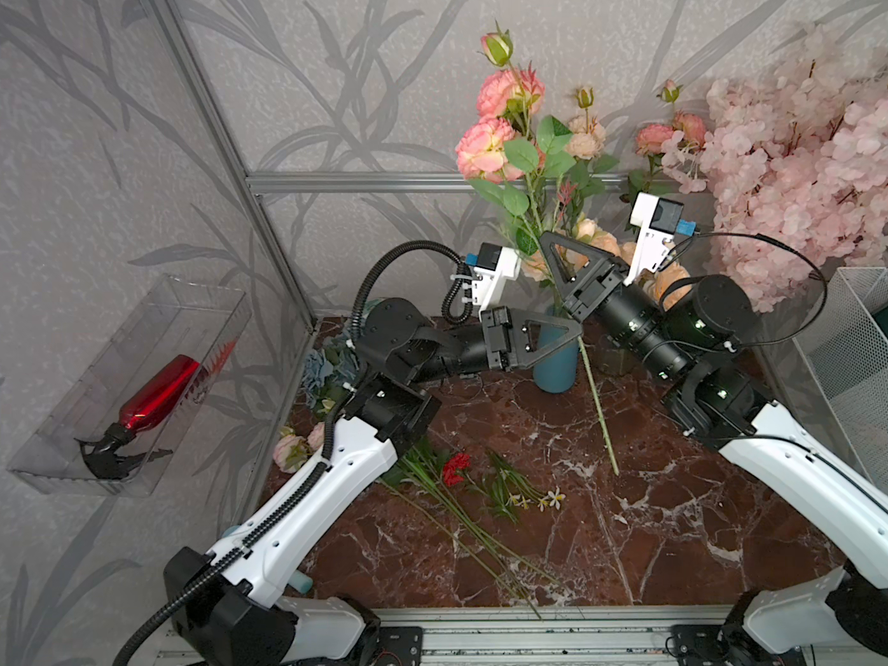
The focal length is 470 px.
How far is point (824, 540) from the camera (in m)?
0.87
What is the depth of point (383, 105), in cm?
86.6
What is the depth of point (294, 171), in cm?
95.3
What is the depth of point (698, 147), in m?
0.73
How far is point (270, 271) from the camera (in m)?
1.09
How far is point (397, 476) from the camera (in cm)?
92.6
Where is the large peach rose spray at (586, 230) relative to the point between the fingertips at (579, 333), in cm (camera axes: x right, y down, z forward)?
1.4, -12.5, 4.1
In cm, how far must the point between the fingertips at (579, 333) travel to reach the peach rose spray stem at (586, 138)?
45.6
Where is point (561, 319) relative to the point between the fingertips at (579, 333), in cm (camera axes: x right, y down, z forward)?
-2.2, -1.5, -1.0
